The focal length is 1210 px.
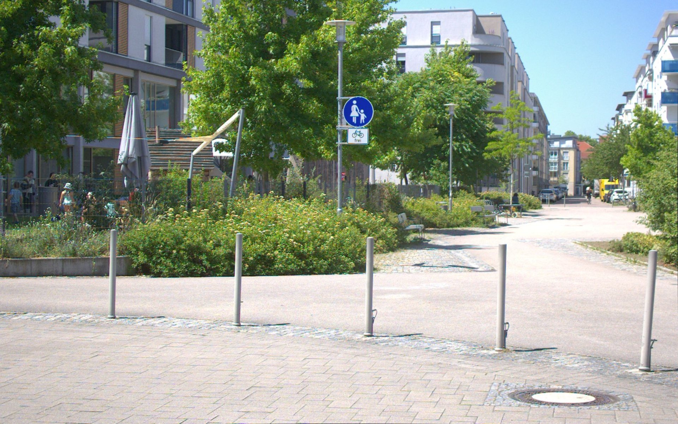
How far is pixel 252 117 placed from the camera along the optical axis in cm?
2689

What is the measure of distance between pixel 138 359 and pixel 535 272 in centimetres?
1255

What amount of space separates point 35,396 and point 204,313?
5136 mm

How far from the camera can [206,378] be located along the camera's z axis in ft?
31.0

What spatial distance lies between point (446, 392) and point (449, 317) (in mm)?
4755

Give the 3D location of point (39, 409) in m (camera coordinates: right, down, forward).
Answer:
(-2.05, 1.38, 8.36)

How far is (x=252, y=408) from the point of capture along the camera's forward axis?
8.29m

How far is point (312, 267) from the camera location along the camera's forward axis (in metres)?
20.7

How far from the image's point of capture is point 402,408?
27.1 feet

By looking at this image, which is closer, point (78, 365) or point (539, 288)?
point (78, 365)

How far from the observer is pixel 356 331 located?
12515 mm

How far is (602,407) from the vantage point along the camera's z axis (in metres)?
8.43

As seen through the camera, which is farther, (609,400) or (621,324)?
(621,324)

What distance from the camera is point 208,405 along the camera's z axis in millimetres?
8461

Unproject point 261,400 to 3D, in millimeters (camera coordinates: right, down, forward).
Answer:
(-531, 1344, 8512)

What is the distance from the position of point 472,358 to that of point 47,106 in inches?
504

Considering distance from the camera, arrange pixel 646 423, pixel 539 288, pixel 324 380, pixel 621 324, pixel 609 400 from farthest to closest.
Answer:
pixel 539 288 → pixel 621 324 → pixel 324 380 → pixel 609 400 → pixel 646 423

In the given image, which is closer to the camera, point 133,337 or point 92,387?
point 92,387

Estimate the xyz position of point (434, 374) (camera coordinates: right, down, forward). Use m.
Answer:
(0.79, 1.34, 9.80)

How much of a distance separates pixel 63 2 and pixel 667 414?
15.9 meters

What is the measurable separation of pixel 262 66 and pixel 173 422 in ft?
72.2

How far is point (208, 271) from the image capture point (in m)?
19.9

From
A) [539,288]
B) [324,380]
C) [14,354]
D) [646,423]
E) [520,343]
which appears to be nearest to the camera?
[646,423]
